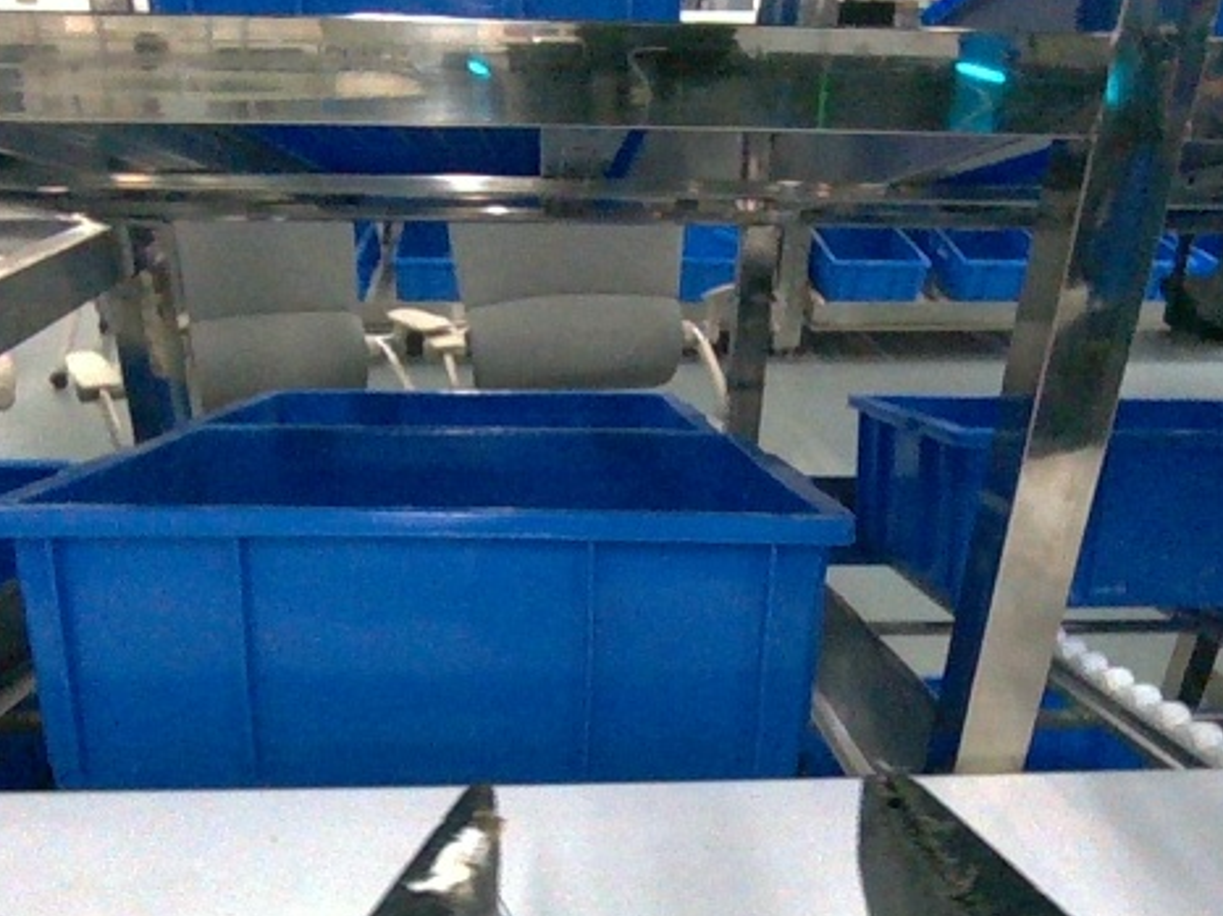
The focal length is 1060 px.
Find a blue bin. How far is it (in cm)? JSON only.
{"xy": [266, 604], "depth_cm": 56.8}
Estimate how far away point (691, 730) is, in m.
0.61
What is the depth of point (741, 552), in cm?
57.7
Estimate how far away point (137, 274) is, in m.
1.05
